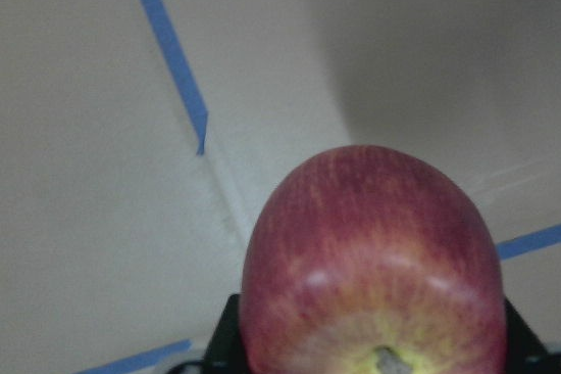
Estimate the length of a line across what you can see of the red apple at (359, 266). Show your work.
Actual size ≈ 7.4 cm
Opposite edges: (244, 266), (499, 266)
Size in pixels = 499 - 244 = 255 px
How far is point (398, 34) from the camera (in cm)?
21.9
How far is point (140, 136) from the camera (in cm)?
23.8
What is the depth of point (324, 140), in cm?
23.4
